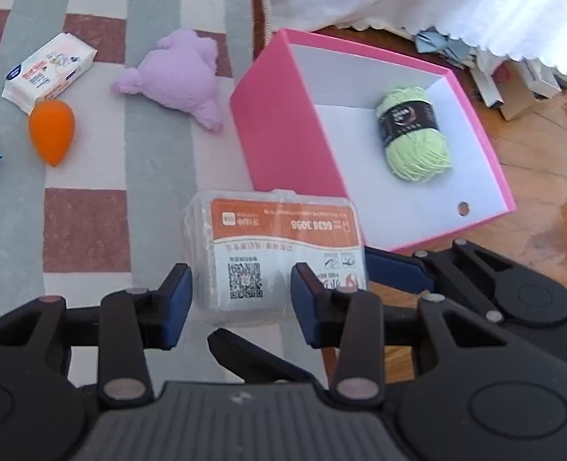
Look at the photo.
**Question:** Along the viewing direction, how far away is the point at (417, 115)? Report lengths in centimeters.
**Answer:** 44.6 centimeters.

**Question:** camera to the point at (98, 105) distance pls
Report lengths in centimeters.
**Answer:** 31.5 centimeters.

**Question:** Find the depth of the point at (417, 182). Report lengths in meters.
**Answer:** 0.503 meters.

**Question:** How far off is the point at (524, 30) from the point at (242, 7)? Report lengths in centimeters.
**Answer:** 41.5 centimeters.

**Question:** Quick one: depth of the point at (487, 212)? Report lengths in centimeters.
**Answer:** 45.6 centimeters.

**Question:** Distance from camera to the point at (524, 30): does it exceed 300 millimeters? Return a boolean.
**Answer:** True

